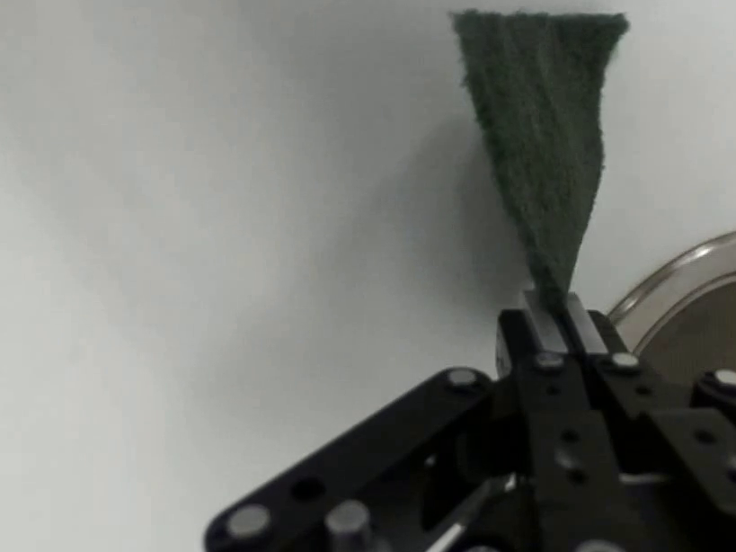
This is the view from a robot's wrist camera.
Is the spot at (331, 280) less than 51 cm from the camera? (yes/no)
Yes.
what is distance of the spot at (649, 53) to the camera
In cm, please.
25.0 cm.
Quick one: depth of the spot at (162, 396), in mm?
Looks like 252 mm.
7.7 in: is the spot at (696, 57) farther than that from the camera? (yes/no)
Yes.
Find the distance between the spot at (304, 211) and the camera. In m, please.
Estimated at 0.231 m.
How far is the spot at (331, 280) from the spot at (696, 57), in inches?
I get 7.0 in.
